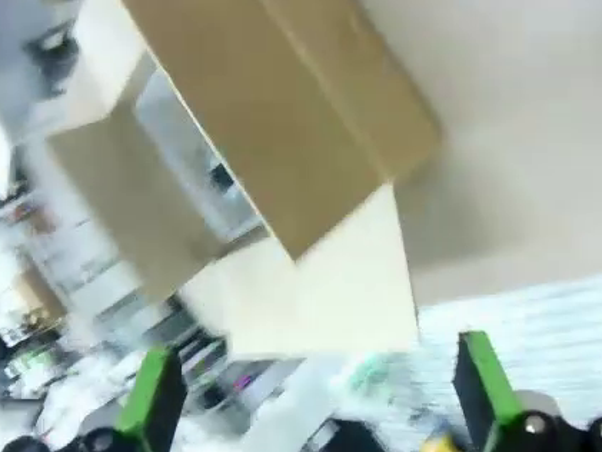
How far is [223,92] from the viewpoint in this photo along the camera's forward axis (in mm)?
349

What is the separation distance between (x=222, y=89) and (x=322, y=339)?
24.5 cm

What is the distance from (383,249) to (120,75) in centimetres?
38.1

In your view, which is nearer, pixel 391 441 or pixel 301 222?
pixel 301 222

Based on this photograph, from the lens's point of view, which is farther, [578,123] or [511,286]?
[511,286]

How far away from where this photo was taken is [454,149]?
45.6cm

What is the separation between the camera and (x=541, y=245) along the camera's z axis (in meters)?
0.448

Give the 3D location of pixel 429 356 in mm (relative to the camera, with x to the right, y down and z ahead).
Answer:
(225, 230, 871)

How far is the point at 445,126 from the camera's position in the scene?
0.449 meters

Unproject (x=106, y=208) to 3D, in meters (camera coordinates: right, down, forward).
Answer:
(-0.247, -0.021, 0.626)

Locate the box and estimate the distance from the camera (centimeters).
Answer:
(269, 92), 36.8 centimeters

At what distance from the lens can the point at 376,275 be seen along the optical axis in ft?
1.347

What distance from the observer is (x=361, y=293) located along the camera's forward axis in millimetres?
425

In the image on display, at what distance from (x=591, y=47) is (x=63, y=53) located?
2453mm

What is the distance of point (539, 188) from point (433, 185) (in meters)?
0.109

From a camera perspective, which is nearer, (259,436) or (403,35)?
(403,35)

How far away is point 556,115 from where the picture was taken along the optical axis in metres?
0.371

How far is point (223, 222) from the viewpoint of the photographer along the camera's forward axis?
717 mm
